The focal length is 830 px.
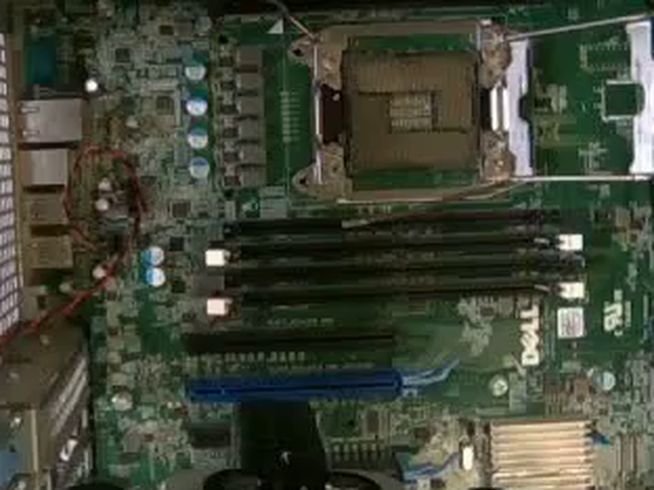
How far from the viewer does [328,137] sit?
0.355 metres

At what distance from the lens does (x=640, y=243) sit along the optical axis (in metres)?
0.385

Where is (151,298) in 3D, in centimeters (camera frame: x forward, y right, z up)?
(35.5, -7.6, -2.3)

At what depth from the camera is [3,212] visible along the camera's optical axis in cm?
28.4

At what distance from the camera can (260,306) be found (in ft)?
1.186

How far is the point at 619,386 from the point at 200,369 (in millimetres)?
186

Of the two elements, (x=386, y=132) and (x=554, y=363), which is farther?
(x=554, y=363)

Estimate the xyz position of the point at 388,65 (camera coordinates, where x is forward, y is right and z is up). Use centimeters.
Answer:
(35.6, 2.6, 7.7)

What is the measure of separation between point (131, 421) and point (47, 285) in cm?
7.3

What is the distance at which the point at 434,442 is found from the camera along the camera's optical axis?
1.250 ft

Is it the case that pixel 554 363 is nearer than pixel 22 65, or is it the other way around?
pixel 22 65

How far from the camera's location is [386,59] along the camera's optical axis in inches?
14.00

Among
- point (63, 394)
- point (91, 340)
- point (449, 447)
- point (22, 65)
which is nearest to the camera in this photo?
point (63, 394)

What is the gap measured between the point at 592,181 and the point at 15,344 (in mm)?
254

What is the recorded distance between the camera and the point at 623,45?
0.376m

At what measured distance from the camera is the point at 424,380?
36.2 centimetres

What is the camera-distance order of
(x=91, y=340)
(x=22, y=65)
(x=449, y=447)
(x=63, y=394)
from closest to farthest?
(x=63, y=394) → (x=22, y=65) → (x=91, y=340) → (x=449, y=447)

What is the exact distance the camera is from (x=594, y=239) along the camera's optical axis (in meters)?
0.382

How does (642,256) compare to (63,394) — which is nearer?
(63,394)

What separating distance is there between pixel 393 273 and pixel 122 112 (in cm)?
13.6

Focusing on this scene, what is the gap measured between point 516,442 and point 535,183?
0.114m

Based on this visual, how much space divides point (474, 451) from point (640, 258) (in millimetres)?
112

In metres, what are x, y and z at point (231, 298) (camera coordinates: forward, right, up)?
(0.356, -0.041, -0.023)
